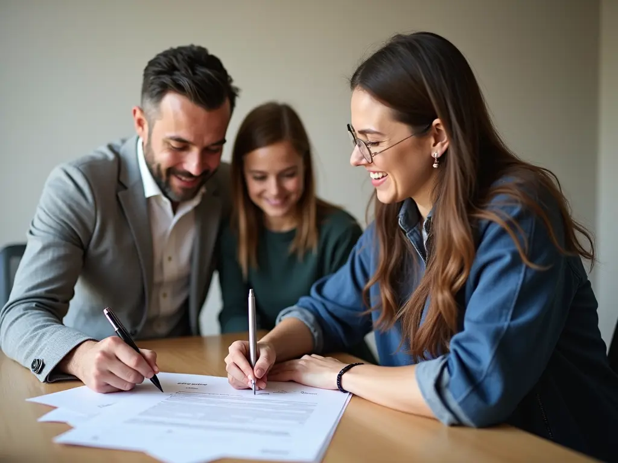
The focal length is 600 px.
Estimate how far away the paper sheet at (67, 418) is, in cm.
105.1
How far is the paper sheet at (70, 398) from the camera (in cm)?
115.2
